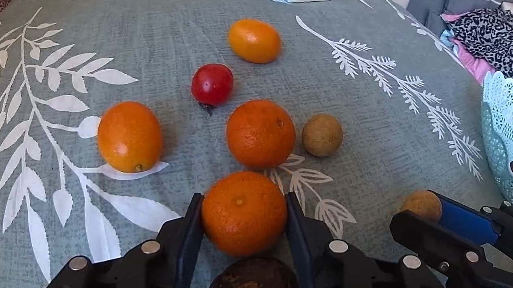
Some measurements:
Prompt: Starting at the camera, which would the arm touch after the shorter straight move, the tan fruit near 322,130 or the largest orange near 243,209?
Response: the largest orange

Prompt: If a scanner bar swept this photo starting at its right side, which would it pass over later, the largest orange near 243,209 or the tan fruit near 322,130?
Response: the largest orange

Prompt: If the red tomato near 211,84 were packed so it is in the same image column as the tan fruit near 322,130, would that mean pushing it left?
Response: no

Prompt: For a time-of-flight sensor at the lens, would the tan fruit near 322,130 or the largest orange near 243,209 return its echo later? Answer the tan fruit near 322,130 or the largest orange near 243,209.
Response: the tan fruit

